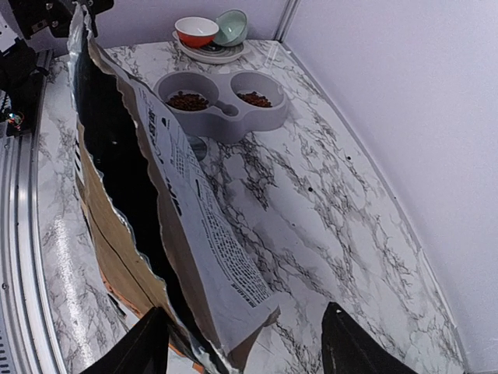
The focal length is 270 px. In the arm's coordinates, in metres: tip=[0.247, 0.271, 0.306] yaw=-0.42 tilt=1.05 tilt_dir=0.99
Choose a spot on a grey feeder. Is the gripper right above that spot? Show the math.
Grey feeder: pixel (222, 118)
Going straight down, the gripper lands at: (185, 333)
Error right in the picture ≈ 0.030 m
Error up in the picture ≈ 0.360 m
Picture right, in the arm's axes = (cos(yaw), sin(yaw)) = (cos(-0.42), sin(-0.42)) = (0.913, -0.408)
Picture up, in the arm's axes = (-sin(yaw), cos(yaw)) = (0.408, 0.913)
Move = error right · picture right + error up · picture up = 0.030 · (0.913, -0.408) + 0.360 · (0.408, 0.913) = (0.174, 0.316) m
Target = tip + move = (0.247, 0.271) + (0.174, 0.316) = (0.421, 0.587) m
Distance to move = √(0.174² + 0.316²) = 0.361 m
Lined up (within 0.02 m)? 0.361 ≥ 0.02, so no
